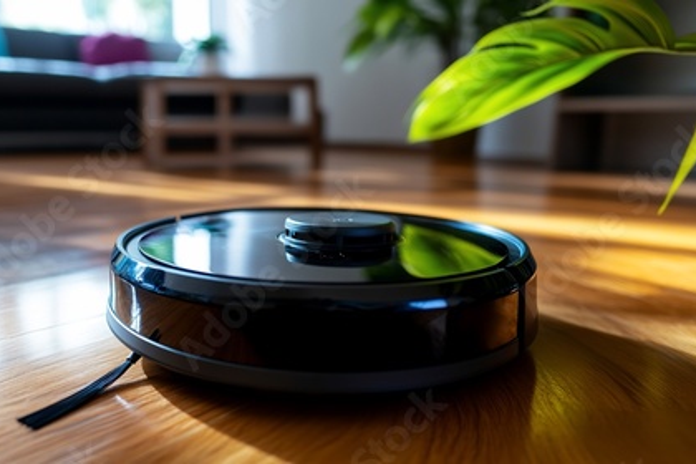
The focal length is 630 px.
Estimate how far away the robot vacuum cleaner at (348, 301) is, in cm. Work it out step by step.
Opposite edges: (107, 301), (538, 301)
Actual size: about 21.0 cm
Size in the image = 538 - 107 = 431 px
Distance = focal length * actual size / size in the image = 630 * 21.0 / 431 = 30.7 cm
